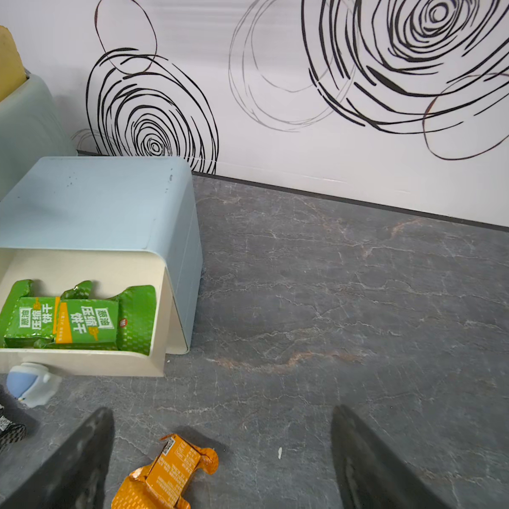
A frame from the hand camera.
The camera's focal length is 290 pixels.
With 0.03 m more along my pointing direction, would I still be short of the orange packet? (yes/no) Yes
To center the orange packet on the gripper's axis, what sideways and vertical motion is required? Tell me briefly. Roughly 0.060 m to the left and 0.185 m down.
